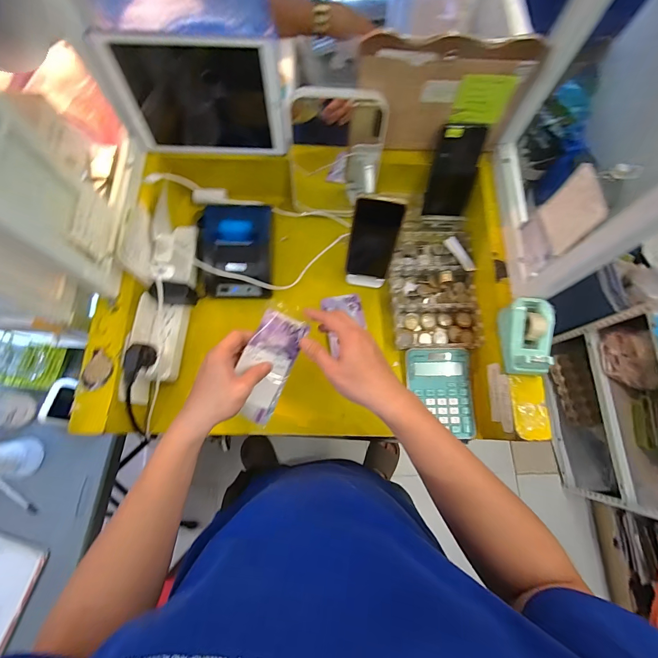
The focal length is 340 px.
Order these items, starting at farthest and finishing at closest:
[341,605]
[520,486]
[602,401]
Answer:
[520,486] → [602,401] → [341,605]

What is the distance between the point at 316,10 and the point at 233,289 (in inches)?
22.66

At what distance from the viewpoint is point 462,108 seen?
0.517 m

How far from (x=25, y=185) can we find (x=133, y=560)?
42.1 centimetres

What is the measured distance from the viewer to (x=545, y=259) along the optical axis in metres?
0.459

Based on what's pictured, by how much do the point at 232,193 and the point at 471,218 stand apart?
1.477 ft

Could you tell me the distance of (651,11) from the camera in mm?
1331

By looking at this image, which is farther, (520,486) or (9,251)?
(520,486)

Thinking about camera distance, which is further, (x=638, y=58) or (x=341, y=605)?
(x=638, y=58)

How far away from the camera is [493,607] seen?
248mm

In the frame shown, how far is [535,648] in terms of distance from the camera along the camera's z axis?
0.213 m

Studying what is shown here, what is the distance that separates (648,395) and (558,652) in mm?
1218

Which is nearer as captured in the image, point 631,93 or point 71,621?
point 71,621

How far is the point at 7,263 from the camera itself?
40.6cm

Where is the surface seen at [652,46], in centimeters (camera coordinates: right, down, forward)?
(127.6, -111.6, 135.1)

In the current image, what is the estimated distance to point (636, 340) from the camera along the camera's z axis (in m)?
1.084

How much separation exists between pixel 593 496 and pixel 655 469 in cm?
26.3

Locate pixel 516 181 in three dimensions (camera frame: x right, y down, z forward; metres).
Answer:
(0.299, -0.235, 0.544)

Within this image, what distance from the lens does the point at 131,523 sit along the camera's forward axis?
1.135ft

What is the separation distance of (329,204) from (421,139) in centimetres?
21.6

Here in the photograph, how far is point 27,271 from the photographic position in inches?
16.84

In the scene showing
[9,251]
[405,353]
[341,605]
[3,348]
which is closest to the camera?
[341,605]

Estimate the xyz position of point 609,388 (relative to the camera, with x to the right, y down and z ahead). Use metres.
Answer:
(0.945, 0.200, 1.153)
